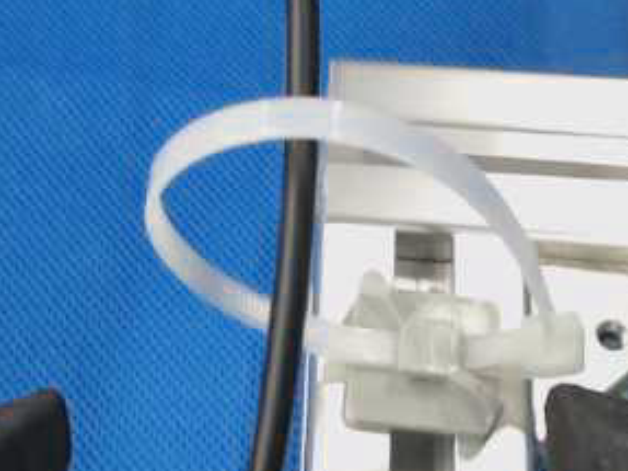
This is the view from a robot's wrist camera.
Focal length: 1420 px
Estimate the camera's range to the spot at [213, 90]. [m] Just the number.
0.235
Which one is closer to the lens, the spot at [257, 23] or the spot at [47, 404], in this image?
spot at [47, 404]
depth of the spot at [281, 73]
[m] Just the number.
0.237
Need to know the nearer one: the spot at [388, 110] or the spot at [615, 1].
spot at [388, 110]
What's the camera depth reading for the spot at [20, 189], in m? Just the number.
0.224
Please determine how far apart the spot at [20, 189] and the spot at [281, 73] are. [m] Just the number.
0.047
